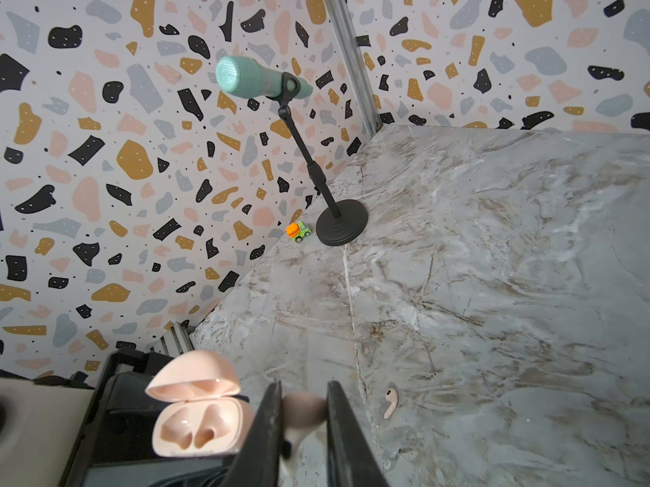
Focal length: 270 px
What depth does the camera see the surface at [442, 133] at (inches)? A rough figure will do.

25 inches.

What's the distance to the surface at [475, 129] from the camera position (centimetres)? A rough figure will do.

It's about 60 centimetres away.

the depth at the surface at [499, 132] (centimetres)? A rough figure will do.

Its depth is about 57 centimetres.

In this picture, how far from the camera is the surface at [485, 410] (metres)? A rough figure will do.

0.31 metres, roughly.

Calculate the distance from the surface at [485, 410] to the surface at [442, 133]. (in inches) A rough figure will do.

It comes to 21 inches.

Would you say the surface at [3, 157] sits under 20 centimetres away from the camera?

No

